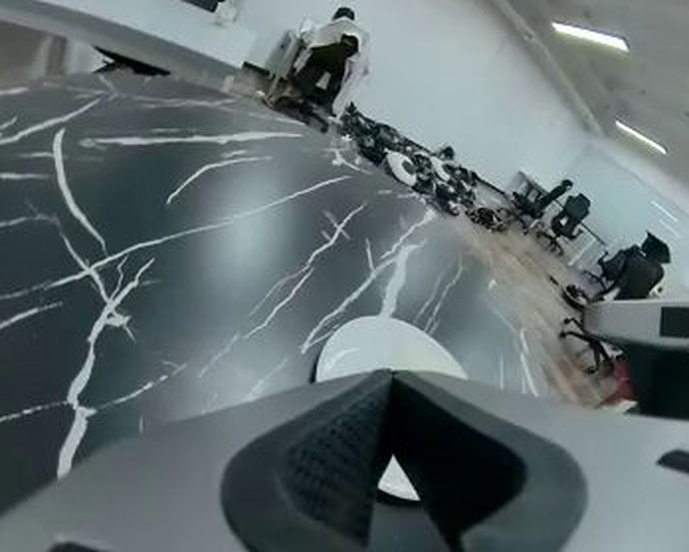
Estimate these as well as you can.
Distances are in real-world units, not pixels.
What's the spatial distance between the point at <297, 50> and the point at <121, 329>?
Somewhere around 10.7 ft.

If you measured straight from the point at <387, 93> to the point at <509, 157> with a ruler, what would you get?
My estimate is 9.7 ft.

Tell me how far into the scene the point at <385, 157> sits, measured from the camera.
Estimated at 9.8 ft.

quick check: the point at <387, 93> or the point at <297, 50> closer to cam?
I'd say the point at <297, 50>.

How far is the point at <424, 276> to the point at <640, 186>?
Around 23.0 ft.

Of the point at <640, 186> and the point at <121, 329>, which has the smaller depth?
The point at <121, 329>, it seems.

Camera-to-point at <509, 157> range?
About 16.7 ft from the camera.

